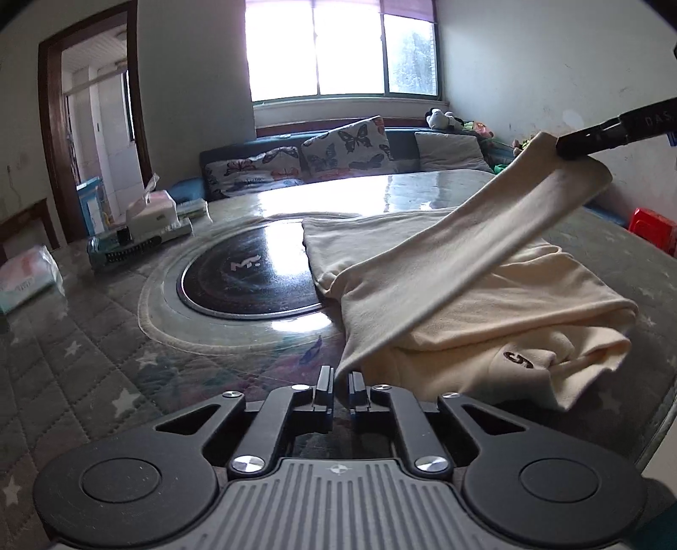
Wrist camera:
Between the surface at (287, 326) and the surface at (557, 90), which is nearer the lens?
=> the surface at (287, 326)
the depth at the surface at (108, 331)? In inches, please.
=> around 9.5 inches
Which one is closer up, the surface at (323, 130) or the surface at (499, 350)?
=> the surface at (499, 350)
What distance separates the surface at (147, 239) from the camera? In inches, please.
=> around 15.8 inches
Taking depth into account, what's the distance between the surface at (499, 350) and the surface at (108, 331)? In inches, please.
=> around 13.0 inches
